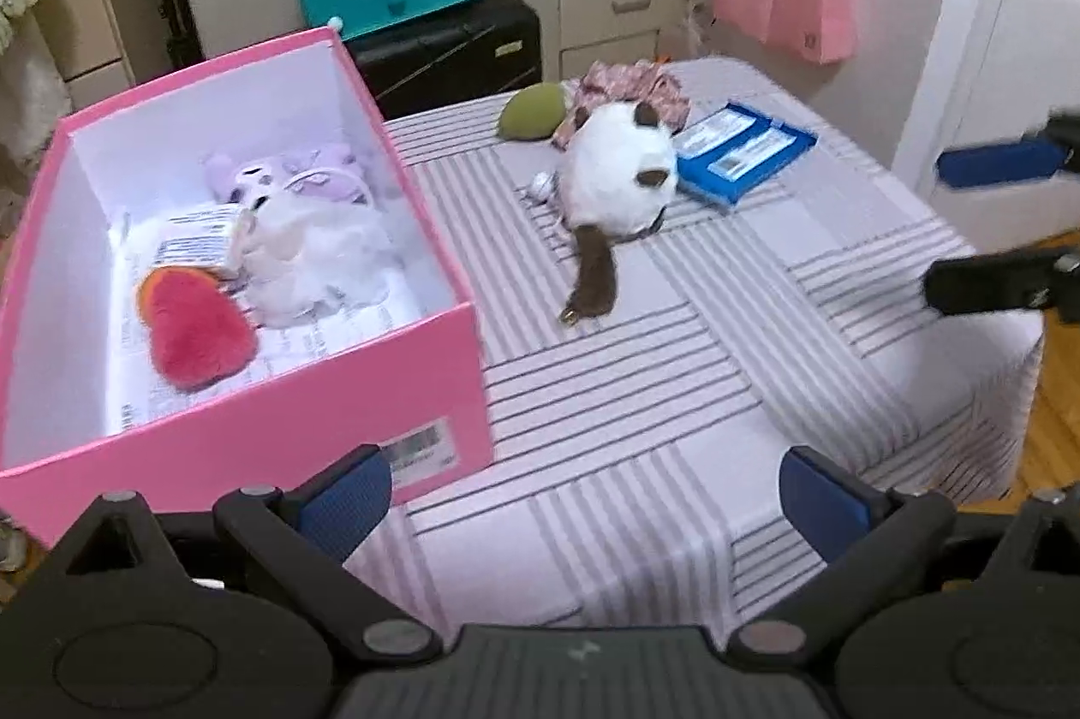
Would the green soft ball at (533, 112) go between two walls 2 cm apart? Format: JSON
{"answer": false}
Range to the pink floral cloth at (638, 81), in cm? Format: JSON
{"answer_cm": 46}
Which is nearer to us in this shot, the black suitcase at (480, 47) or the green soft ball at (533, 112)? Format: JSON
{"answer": "green soft ball"}
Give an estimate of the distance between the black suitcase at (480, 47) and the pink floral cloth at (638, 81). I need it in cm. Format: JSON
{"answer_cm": 57}
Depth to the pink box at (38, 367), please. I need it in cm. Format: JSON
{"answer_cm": 21}
